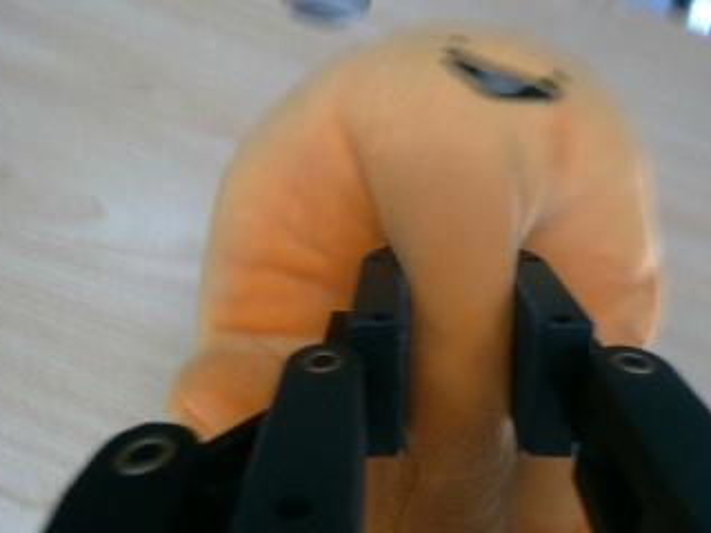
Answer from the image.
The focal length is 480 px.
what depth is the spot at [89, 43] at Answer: Roughly 24.0 cm
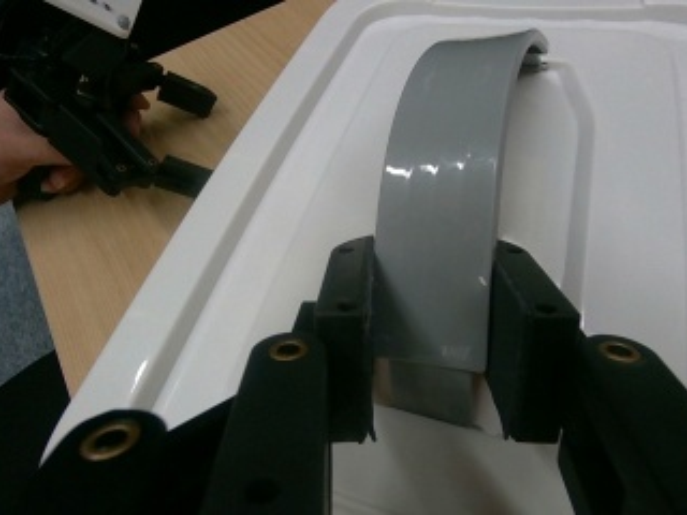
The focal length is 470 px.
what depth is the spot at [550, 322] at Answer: Roughly 6.9 cm
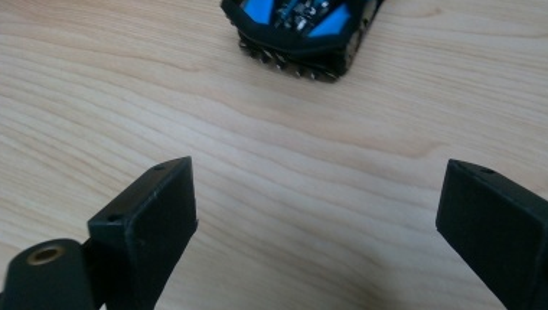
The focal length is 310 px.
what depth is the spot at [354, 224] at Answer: Roughly 13.2 cm
